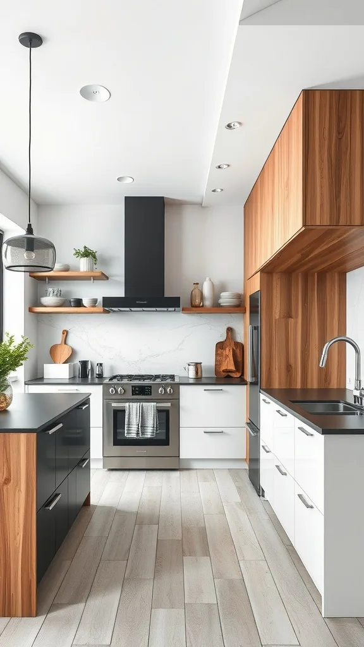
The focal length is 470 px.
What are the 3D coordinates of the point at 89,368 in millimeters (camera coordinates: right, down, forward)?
(-963, 470, 4867)

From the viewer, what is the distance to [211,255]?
4996 mm

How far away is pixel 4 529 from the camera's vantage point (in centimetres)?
207

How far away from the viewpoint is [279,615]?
2.08 metres

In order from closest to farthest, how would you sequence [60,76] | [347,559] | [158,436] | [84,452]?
[347,559], [60,76], [84,452], [158,436]

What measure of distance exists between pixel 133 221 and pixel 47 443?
292 cm

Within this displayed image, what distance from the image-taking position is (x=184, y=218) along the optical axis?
197 inches

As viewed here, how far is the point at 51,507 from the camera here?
2.31 m

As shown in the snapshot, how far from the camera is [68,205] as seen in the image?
5.03 meters

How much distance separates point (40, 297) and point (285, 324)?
2.74 meters

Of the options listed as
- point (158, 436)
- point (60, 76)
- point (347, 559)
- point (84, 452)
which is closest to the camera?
point (347, 559)

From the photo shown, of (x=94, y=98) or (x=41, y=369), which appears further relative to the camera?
(x=41, y=369)

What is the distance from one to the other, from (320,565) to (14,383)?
11.1ft

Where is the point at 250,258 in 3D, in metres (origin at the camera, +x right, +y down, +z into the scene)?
(0.63, -0.60, 4.33)

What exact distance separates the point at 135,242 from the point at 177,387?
1517 mm

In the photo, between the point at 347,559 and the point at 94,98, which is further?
the point at 94,98

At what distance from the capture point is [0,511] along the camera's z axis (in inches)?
81.7

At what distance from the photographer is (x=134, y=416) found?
14.1ft

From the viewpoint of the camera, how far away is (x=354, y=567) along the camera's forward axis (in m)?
2.03

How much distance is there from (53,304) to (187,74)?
2852 millimetres

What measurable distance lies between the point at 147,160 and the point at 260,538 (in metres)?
2.90

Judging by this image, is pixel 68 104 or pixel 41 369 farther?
pixel 41 369

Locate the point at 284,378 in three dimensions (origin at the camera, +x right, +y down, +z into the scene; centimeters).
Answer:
(79, 43, 361)
